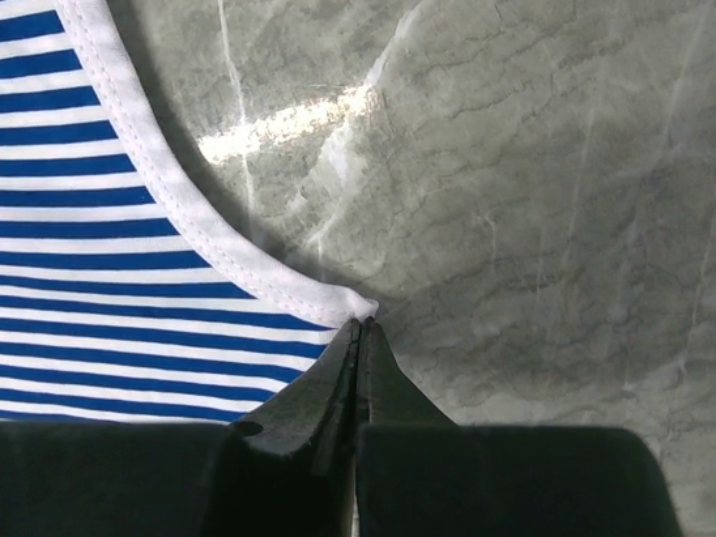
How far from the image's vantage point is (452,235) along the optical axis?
13.5cm

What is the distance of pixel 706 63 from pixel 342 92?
0.08m

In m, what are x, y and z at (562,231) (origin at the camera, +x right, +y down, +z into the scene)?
(0.052, -0.009, 0.128)

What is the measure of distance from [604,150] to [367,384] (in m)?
0.08

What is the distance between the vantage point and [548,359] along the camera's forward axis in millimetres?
140

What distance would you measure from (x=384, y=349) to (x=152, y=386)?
95 millimetres

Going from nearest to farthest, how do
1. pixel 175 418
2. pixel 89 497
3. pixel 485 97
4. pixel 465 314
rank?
pixel 89 497 → pixel 485 97 → pixel 465 314 → pixel 175 418

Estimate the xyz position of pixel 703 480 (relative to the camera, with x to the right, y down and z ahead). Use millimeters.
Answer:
(99, 61, 141)

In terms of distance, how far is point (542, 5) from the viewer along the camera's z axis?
0.368ft

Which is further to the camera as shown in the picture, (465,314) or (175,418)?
(175,418)

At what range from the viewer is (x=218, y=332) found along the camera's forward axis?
0.16 metres

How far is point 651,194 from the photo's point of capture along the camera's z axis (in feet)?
0.39

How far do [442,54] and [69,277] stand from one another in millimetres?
130

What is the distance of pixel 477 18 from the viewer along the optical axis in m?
0.12

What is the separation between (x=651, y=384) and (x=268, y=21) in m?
0.14

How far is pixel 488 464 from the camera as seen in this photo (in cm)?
3.2

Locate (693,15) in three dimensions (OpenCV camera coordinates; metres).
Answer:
(0.071, -0.054, 0.106)

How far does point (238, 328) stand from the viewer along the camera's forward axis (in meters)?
0.16

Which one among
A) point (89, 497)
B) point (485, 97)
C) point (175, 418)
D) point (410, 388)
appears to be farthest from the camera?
point (175, 418)

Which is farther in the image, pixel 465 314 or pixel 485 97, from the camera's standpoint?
pixel 465 314

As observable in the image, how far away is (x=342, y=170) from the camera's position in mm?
136

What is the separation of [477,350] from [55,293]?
13.4 cm

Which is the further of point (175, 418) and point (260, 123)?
point (175, 418)
